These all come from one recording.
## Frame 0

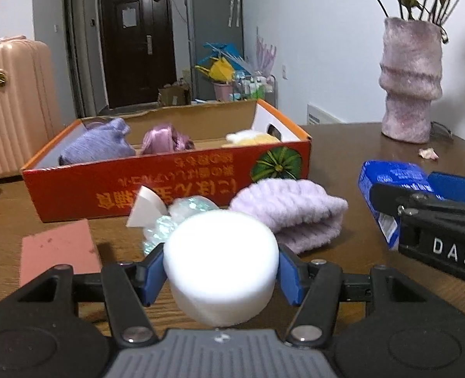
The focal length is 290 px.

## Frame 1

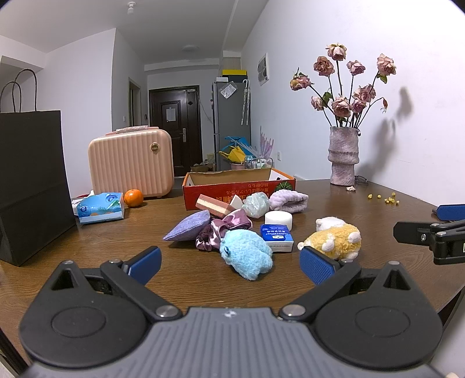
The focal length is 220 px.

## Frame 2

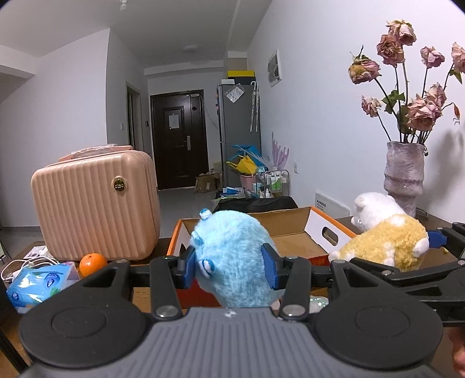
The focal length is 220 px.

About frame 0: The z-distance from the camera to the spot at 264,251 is 0.130m.
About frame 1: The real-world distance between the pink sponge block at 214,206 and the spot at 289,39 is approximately 1.795m.
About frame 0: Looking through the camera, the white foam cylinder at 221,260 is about 0.126m away.
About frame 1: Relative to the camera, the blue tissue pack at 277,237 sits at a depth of 0.373m.
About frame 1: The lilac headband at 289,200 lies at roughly 0.532m from the camera.
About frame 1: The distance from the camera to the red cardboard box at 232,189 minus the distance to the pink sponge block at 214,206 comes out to 0.139m.
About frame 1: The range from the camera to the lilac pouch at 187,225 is 0.389m.
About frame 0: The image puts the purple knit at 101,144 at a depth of 0.306m.
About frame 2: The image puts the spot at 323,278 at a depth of 0.095m.
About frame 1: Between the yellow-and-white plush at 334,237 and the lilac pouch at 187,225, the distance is 0.254m.
